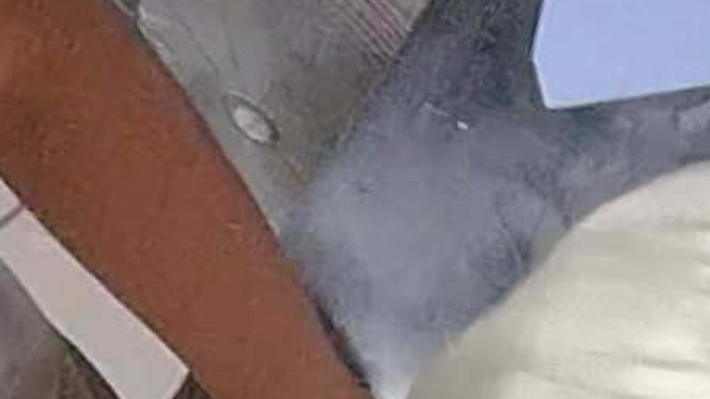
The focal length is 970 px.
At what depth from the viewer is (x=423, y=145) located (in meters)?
0.625

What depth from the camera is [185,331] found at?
1.529 ft

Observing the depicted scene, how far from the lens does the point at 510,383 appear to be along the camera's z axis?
51.0 centimetres

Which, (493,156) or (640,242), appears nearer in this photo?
(640,242)

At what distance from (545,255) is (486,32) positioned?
0.172 meters

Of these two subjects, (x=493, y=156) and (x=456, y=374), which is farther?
(x=493, y=156)

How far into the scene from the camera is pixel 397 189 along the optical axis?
2.009 feet

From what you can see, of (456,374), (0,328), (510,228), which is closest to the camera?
(456,374)

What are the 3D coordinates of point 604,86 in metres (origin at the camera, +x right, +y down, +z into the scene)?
(0.161, -0.073, 0.611)

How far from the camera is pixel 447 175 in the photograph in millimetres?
611

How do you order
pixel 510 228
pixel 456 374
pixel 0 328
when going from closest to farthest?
pixel 456 374
pixel 510 228
pixel 0 328

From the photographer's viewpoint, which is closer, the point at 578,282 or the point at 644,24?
the point at 578,282

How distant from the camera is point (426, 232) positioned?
23.23 inches

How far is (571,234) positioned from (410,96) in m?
0.152

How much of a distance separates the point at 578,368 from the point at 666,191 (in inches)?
4.94

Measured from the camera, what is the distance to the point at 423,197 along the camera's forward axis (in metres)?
0.605

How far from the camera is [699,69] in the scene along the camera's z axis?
0.610m

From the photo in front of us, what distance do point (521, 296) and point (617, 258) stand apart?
5.9 cm

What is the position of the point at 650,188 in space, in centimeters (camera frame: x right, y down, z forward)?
(17.6, -0.6, 56.2)

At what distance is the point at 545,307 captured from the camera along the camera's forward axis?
0.537 m

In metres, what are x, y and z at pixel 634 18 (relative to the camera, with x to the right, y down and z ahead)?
(0.187, -0.122, 0.631)

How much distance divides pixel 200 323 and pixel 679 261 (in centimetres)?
26.1

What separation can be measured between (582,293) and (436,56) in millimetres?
204
